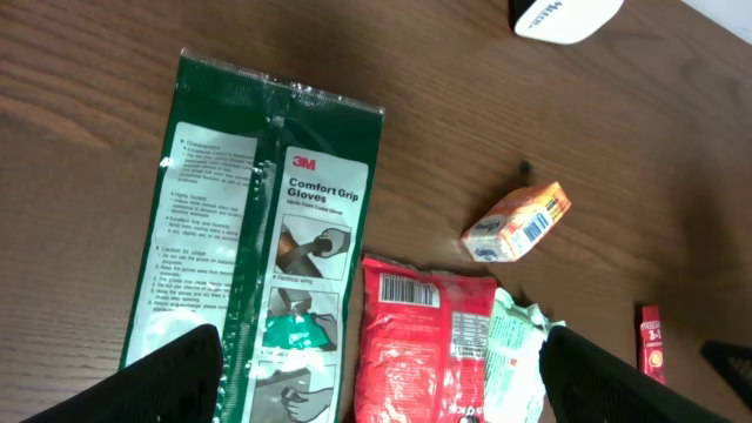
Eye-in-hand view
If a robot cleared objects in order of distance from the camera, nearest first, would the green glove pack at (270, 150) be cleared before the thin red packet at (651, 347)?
yes
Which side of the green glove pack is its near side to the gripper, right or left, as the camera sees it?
right
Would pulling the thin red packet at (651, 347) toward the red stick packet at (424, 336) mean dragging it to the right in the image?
no
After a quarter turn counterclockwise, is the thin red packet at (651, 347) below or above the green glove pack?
above
